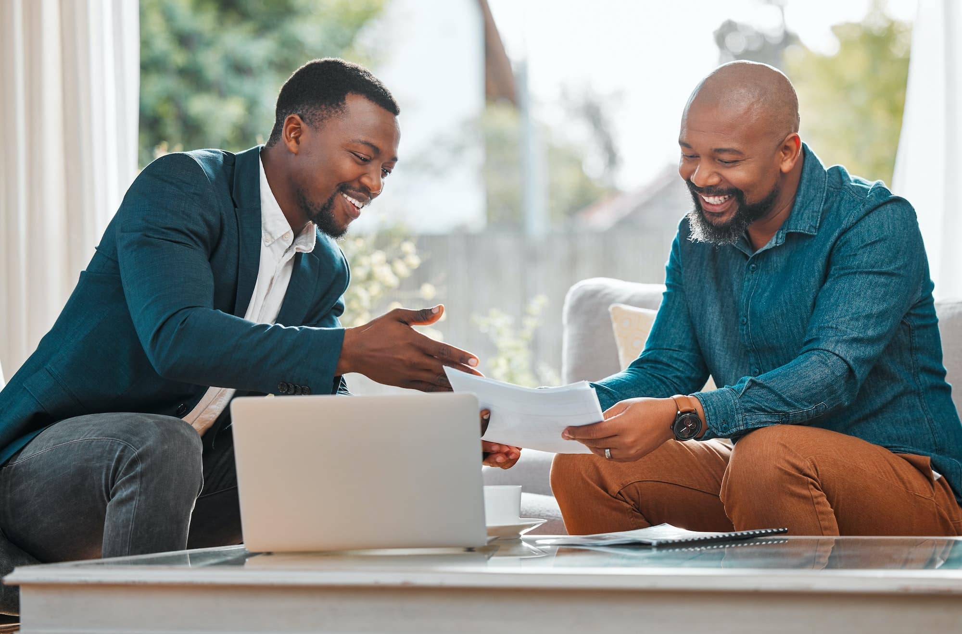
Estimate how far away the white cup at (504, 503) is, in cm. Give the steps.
Opposite edges: (502, 485), (502, 525)
True span ≈ 6.1 cm
Span in pixels = 525 - 485 = 40 px
Focal length ≈ 2440 px
Depth = focal length × true span / span in pixels = 2440 × 6.1 / 40 = 372.1 cm
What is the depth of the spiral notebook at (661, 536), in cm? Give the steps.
Opposite edges: (552, 536), (781, 534)
True span ≈ 34.1 cm
Span in pixels = √((781 - 552)² + (536 - 534)²) = 229 px
Depth = focal length × true span / span in pixels = 2440 × 34.1 / 229 = 363.3 cm
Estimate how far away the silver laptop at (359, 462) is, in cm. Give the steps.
Opposite edges: (236, 475), (481, 469)
True span ≈ 35.3 cm
Span in pixels = √((481 - 236)² + (475 - 469)²) = 245 px
Depth = focal length × true span / span in pixels = 2440 × 35.3 / 245 = 351.6 cm
